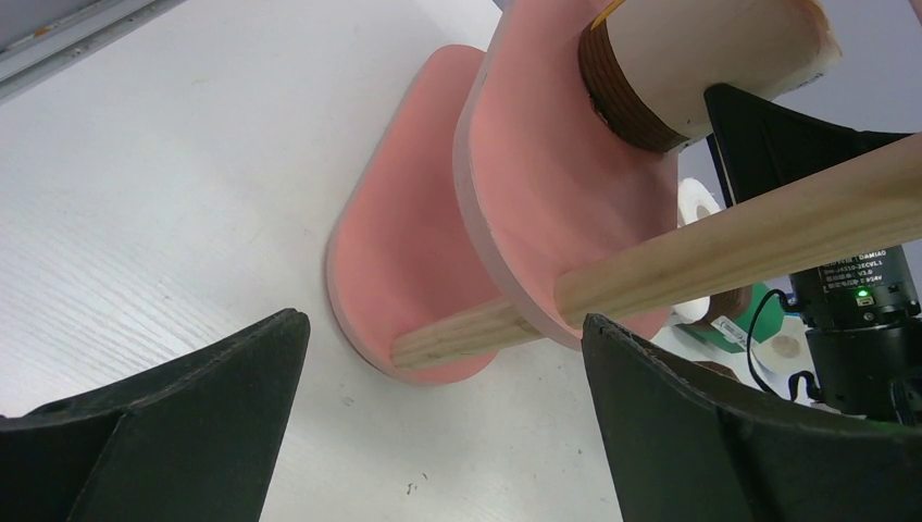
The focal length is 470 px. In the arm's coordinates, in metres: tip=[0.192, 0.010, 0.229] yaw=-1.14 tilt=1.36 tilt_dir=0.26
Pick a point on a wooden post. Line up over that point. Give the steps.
Wooden post: at (846, 212)
Spot straight below the gripper: (253, 398)
Error right in the image ≈ 0.088 m
Error up in the image ≈ 0.029 m
Image right, in the arm's axes = (cos(yaw), sin(yaw)) = (cos(-1.14), sin(-1.14)) = (0.418, -0.909)
Image up, in the arm's axes = (-sin(yaw), cos(yaw)) = (0.909, 0.418)
Move = error right × image right + error up × image up = 0.088 × (0.418, -0.909) + 0.029 × (0.909, 0.418) = (0.063, -0.068) m
New position = tip + move = (0.192, 0.010) + (0.063, -0.068) = (0.255, -0.058) m
Distance to move = √(0.063² + (-0.068)²) = 0.093 m
Already lined up (within 0.02 m)? 0.093 ≥ 0.02, so no
